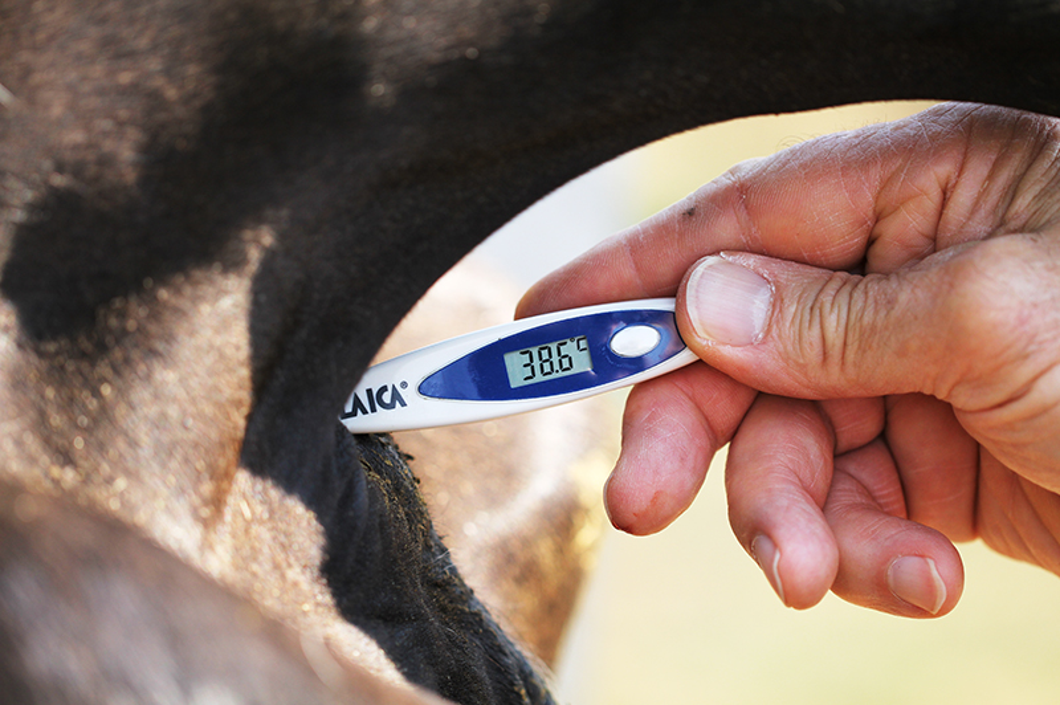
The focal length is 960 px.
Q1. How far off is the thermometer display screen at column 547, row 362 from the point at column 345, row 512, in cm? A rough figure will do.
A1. 7

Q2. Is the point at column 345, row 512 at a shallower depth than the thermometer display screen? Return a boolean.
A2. true

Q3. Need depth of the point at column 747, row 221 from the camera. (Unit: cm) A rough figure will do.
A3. 22

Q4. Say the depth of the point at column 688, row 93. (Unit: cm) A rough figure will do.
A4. 15

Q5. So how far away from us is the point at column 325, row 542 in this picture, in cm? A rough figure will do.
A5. 15

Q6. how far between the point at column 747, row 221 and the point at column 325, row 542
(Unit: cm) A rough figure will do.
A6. 12

